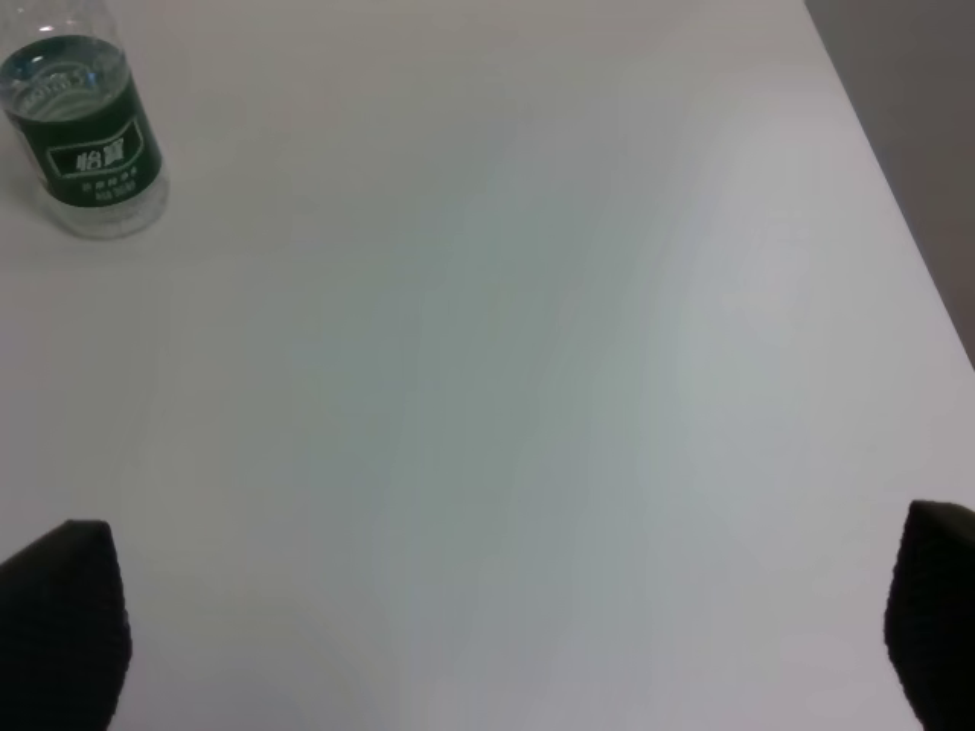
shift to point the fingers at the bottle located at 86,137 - Left: 7.1 inches, up: 0.5 inches
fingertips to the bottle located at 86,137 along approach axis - 12.7 inches
